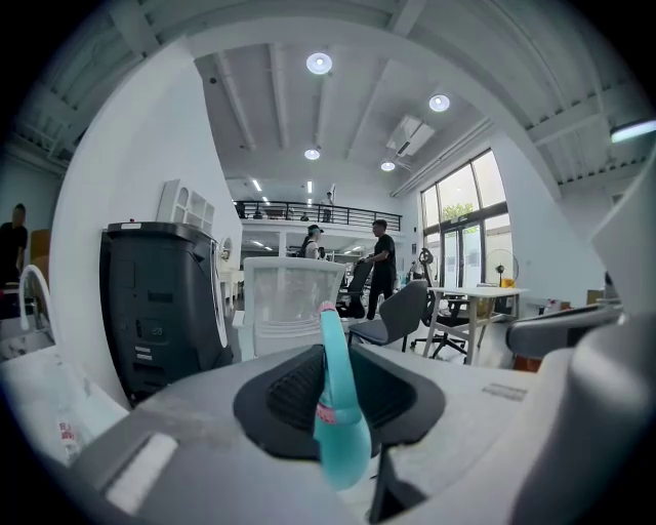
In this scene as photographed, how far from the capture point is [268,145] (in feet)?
15.613

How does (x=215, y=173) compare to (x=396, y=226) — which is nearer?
(x=215, y=173)

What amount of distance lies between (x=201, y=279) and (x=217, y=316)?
0.996 ft

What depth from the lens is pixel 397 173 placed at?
5.501 meters

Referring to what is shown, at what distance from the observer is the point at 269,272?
1.826 ft

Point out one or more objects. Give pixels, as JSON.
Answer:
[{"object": "bottle", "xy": [335, 410]}]

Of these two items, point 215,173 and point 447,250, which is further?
point 447,250

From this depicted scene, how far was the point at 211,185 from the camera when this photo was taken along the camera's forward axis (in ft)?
7.030

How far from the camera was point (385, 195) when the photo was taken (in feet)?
19.055

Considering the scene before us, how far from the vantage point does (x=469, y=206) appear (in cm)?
324.4

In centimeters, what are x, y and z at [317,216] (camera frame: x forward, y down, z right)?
(568.1, -185.4, -51.1)

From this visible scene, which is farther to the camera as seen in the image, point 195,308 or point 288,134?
point 288,134

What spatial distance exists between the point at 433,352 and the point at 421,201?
547.9 centimetres

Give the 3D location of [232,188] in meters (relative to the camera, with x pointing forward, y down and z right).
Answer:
(5.431, -3.254, -4.123)

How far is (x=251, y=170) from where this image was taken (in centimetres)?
502.6

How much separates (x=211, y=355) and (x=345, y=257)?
20.303ft

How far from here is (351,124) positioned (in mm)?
3794

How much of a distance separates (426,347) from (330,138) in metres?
6.102
